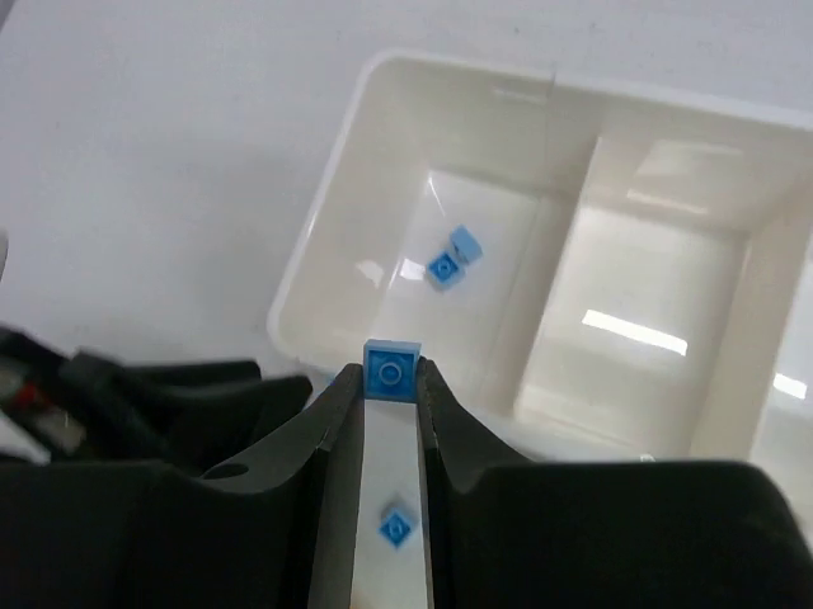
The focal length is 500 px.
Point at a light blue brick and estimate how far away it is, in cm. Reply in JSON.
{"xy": [445, 269], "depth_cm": 28.0}
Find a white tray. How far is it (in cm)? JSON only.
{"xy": [639, 216], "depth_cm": 26.5}
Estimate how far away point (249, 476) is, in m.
0.07
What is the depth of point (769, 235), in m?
0.23
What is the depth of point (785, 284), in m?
0.19
